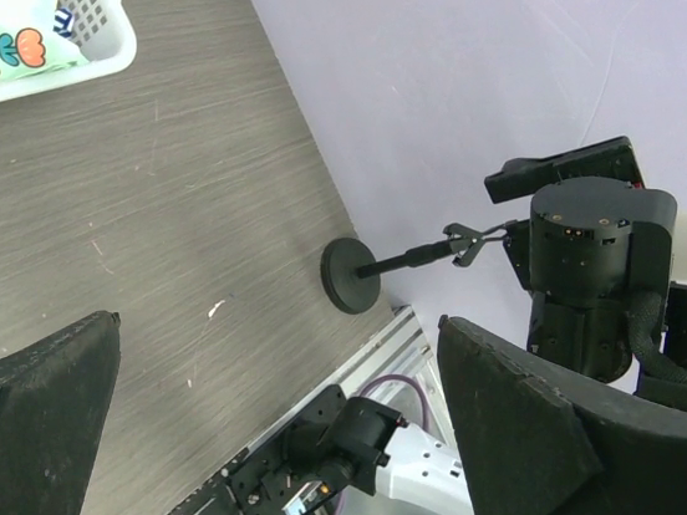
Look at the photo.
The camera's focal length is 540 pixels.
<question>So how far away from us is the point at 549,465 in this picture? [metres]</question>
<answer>0.090 metres</answer>
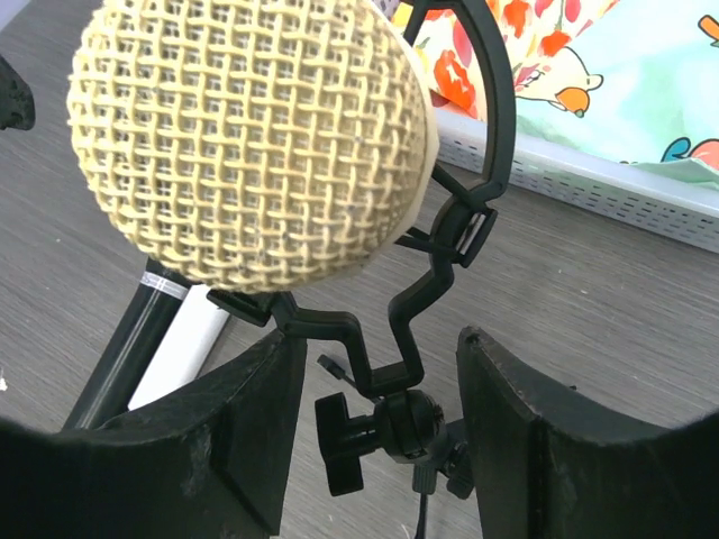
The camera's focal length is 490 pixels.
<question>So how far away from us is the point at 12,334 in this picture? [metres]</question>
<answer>0.416 metres</answer>
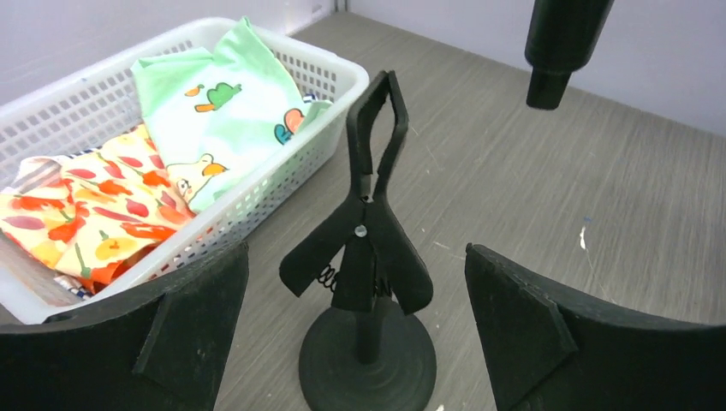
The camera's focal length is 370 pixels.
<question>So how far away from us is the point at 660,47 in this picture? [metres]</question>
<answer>0.501 metres</answer>
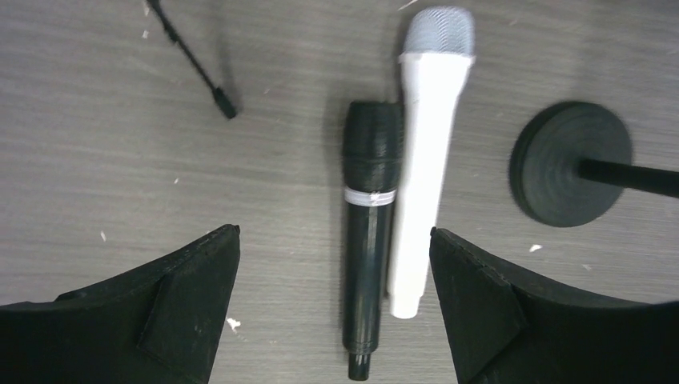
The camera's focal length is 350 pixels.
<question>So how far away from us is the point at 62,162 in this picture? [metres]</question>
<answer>0.242 metres</answer>
